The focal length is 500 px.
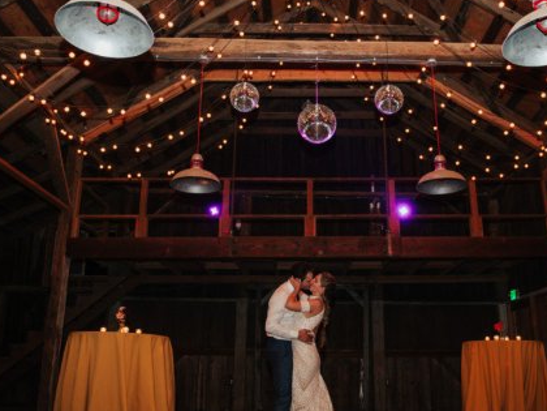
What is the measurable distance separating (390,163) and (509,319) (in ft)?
13.4

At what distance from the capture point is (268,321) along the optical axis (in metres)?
3.87

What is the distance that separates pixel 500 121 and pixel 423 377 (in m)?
5.30

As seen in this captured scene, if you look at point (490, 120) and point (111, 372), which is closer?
point (111, 372)

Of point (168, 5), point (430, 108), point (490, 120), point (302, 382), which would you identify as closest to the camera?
point (302, 382)

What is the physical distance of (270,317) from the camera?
12.7 ft

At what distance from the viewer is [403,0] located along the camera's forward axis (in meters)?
7.26

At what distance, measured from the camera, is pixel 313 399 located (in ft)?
12.3

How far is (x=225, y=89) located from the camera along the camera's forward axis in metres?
9.61

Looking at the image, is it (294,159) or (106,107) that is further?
(294,159)

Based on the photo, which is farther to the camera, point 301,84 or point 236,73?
point 301,84

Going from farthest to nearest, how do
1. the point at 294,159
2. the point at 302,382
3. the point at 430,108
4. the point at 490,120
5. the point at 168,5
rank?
the point at 294,159, the point at 430,108, the point at 490,120, the point at 168,5, the point at 302,382

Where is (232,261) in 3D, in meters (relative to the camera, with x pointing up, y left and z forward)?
(-0.90, 0.65, 7.95)

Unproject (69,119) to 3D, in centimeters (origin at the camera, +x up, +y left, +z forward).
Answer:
(128, 304, 773)

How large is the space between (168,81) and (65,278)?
3.32 m

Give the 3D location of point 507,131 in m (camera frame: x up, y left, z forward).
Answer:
(1.13, -3.55, 7.33)

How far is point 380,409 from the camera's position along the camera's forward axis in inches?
365

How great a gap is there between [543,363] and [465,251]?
2084 mm

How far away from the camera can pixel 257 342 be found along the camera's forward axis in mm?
10091

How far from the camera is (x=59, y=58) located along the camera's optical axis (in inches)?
237

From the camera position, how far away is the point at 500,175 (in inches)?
377

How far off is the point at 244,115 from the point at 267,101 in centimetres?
74

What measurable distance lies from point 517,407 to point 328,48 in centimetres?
430
